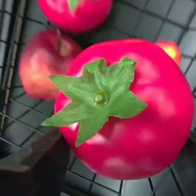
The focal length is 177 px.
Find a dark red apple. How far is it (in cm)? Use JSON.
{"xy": [43, 64], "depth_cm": 15.7}
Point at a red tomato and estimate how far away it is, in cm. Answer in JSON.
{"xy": [126, 109], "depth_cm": 6.4}
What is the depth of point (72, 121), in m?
0.07
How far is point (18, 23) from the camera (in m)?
0.21
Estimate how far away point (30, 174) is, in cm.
5.6
